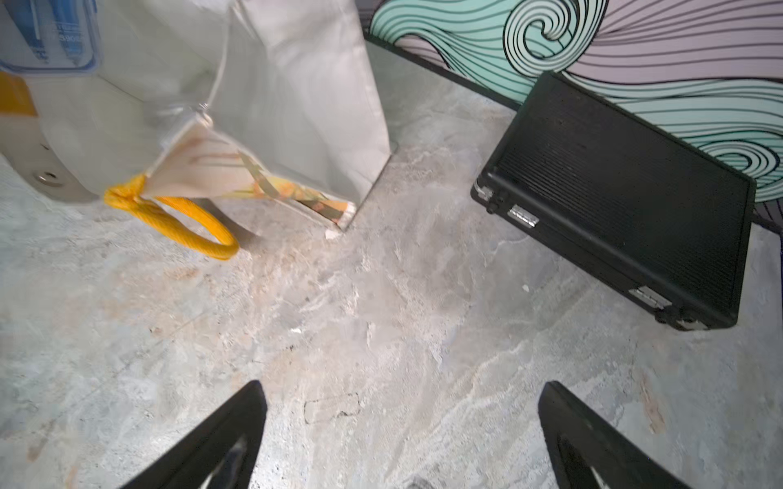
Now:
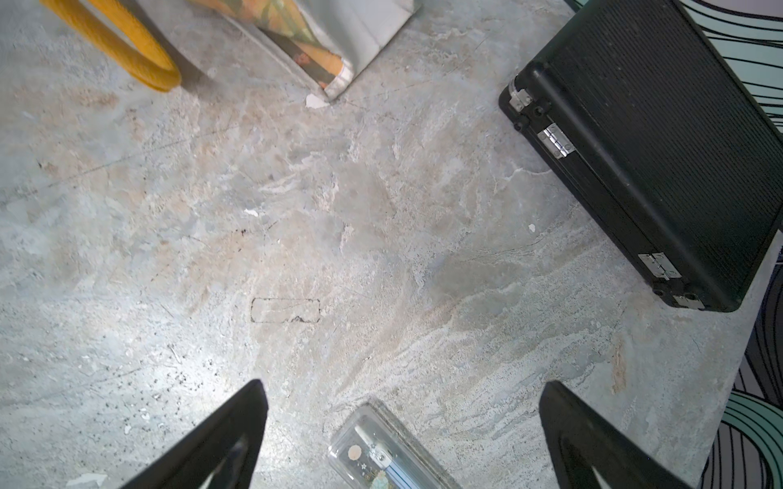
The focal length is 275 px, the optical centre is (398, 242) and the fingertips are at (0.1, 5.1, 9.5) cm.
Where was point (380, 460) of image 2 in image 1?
out of view
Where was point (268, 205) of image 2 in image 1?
[307, 322]
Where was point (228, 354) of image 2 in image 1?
[290, 457]
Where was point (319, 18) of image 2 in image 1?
[327, 183]
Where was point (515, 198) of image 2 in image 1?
[504, 266]
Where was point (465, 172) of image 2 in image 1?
[456, 256]
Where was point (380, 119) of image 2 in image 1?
[382, 233]
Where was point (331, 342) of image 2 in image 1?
[372, 429]
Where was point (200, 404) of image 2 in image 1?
out of view
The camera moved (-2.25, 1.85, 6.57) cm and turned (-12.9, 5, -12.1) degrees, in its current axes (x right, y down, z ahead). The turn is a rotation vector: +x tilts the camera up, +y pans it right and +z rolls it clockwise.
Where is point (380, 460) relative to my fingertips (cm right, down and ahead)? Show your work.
Match in image 1: out of view, so can't triangulate
Depth by eye: about 22.9 cm
Right of the camera: about -1.5 cm
Down from the camera: about 17.0 cm
From the fingertips = (right, down, depth) - fingertips = (-1.5, 17.0, 22.9) - (0.1, 5.1, 9.5) = (-1.6, 11.9, 13.4) cm
Is that point where the fingertips would close? no
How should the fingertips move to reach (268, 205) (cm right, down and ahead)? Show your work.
Match in image 1: (307, 322)
Lens distortion: small, but non-square pixels can throw off triangulation
Depth by eye: about 24.3 cm
Right of the camera: about -11.5 cm
Down from the camera: about -3.0 cm
From the fingertips = (right, down, depth) - fingertips = (-11.5, -3.0, 24.3) - (0.1, 5.1, 9.5) = (-11.6, -8.1, 14.8) cm
Is that point where the fingertips would close? no
